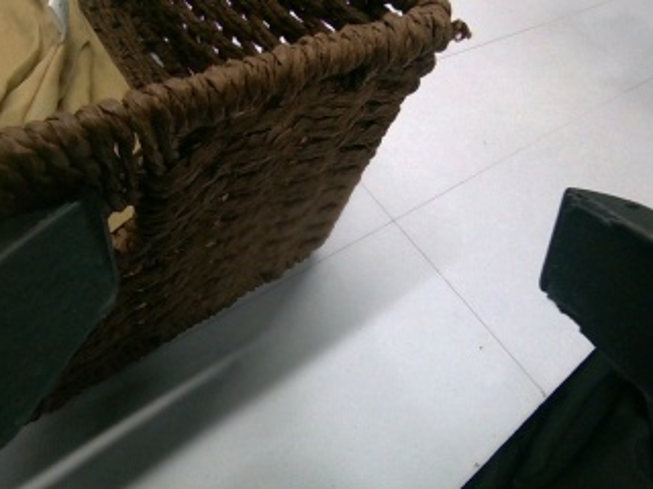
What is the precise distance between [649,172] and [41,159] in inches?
14.00

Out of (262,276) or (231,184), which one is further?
(262,276)

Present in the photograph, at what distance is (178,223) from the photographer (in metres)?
0.106

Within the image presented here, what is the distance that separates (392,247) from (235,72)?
0.147 meters

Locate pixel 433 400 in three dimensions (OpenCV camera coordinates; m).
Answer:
(0.042, 0.062, 0.179)

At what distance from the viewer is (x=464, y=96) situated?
30.0 centimetres

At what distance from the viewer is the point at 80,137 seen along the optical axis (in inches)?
2.64

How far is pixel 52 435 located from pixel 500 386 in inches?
6.74

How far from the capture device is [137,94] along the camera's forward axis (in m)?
0.072

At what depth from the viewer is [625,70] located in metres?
0.380

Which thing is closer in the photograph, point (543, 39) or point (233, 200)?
point (233, 200)

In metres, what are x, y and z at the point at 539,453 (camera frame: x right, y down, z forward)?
(0.086, 0.085, 0.185)

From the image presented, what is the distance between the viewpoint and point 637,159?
1.021 feet

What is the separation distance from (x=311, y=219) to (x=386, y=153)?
0.104 m

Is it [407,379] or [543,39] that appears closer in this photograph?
[407,379]

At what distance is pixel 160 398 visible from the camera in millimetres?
152

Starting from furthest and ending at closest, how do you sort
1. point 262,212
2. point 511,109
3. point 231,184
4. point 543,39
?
point 543,39, point 511,109, point 262,212, point 231,184

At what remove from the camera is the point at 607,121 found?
329 mm

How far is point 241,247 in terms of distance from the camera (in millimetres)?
141

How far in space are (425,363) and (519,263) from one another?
8.2 centimetres

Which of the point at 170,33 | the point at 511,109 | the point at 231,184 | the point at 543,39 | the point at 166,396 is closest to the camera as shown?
the point at 231,184

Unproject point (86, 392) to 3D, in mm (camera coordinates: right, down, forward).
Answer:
(-83, 51, 147)

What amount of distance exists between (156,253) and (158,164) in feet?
0.117
